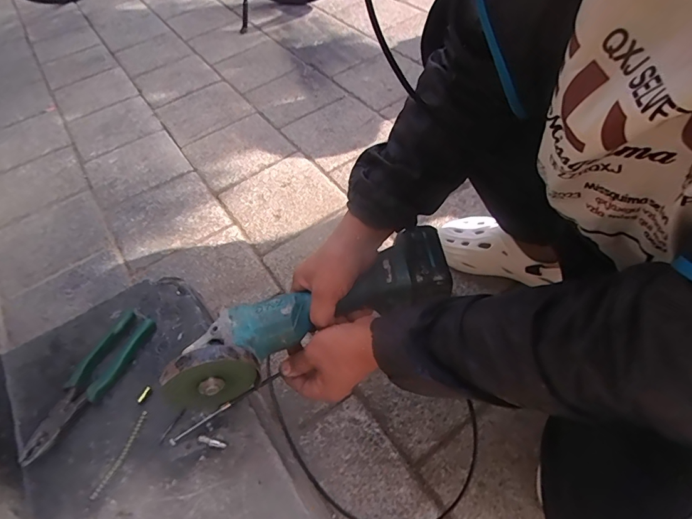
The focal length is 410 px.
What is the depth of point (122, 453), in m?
0.475
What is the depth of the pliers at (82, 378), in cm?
53.1
